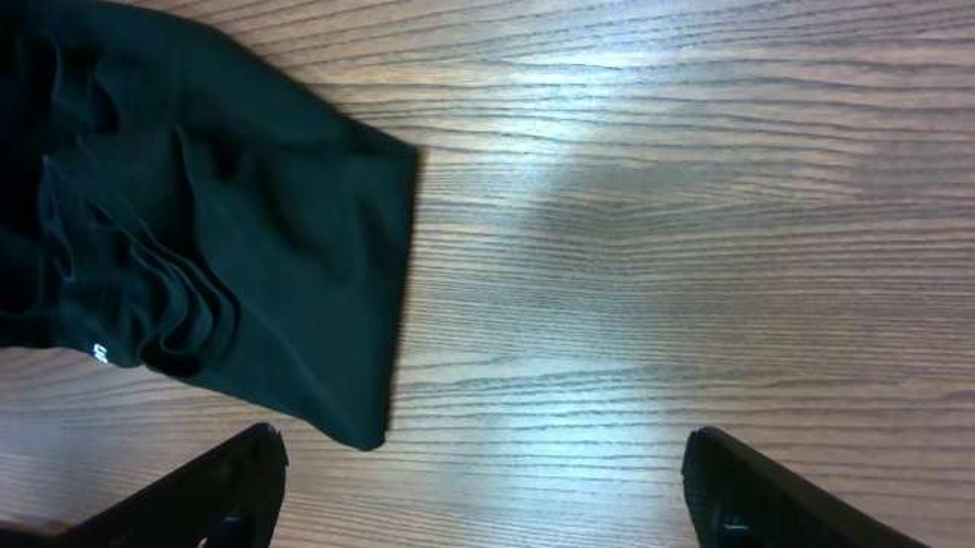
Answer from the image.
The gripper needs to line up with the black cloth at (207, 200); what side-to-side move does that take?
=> About 164 millimeters to the left.
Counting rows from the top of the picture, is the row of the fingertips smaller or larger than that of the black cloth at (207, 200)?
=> The row number is larger for the fingertips.
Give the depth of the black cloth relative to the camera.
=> Roughly 291 millimeters from the viewpoint.
